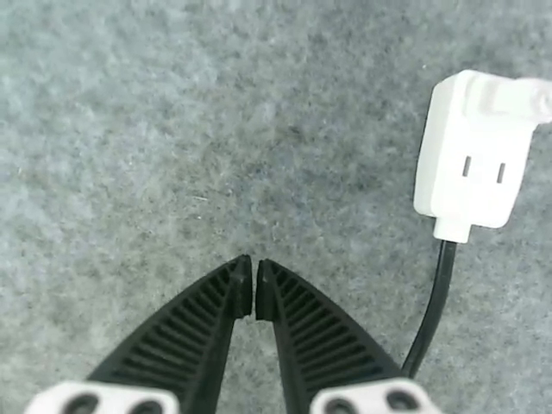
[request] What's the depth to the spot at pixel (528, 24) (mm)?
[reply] 147 millimeters
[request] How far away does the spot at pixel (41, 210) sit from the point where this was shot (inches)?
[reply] 5.5 inches
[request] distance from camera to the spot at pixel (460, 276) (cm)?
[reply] 15.1 centimeters
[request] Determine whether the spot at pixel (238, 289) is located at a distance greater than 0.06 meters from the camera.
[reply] yes
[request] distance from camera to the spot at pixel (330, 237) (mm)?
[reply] 146 millimeters
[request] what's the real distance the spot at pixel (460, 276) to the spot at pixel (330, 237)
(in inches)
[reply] 2.1 inches
